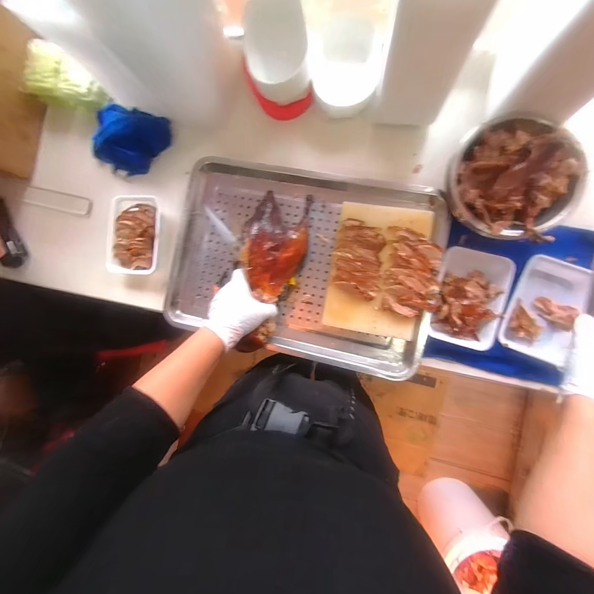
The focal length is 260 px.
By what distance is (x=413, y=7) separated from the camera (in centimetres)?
31.7

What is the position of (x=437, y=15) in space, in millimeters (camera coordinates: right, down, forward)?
(168, -338, 317)

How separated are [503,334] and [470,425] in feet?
3.346

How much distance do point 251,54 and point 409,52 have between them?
0.289 m

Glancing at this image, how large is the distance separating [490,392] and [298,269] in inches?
47.52

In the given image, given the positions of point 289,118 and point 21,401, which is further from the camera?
point 21,401

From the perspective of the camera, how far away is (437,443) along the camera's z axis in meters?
1.203

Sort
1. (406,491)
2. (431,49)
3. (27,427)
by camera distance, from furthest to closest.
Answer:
(406,491)
(27,427)
(431,49)

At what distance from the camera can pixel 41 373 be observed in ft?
2.973

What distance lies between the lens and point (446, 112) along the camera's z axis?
575 millimetres

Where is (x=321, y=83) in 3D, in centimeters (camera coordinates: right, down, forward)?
(4.8, -42.0, 51.8)

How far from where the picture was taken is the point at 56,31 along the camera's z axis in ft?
1.301

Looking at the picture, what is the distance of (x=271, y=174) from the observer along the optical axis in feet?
1.677

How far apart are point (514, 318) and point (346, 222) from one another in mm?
329

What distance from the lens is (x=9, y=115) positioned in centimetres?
53.2

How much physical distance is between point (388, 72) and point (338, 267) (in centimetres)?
30.2

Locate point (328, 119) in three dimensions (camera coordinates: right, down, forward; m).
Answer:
(0.066, -0.365, 0.542)

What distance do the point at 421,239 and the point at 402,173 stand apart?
15.6cm

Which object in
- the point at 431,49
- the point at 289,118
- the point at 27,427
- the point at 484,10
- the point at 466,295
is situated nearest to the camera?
the point at 484,10

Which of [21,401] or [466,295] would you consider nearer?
[466,295]

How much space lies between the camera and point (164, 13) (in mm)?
367

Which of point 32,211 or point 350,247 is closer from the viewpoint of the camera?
point 350,247

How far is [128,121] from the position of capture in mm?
541
